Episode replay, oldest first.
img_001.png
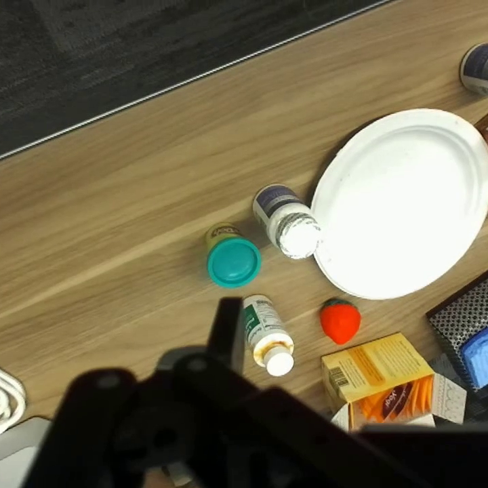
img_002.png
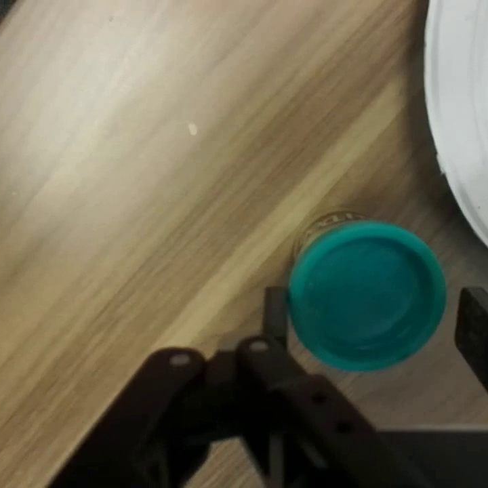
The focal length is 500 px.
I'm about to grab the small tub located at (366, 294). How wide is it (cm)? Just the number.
5.1
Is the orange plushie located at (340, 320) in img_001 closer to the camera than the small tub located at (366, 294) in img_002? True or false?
false
